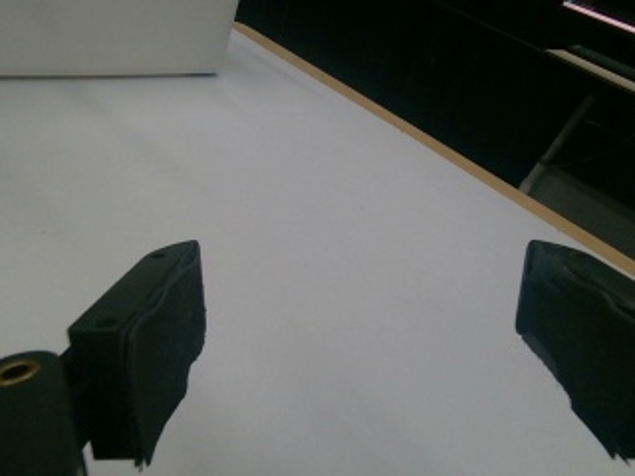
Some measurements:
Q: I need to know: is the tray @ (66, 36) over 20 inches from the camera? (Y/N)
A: N.
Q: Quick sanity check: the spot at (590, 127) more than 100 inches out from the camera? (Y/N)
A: N.
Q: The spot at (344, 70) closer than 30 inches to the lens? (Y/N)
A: N.
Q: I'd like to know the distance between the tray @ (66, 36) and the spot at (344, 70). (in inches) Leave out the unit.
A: 55.1
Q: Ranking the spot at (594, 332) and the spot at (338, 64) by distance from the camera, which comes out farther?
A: spot at (338, 64)
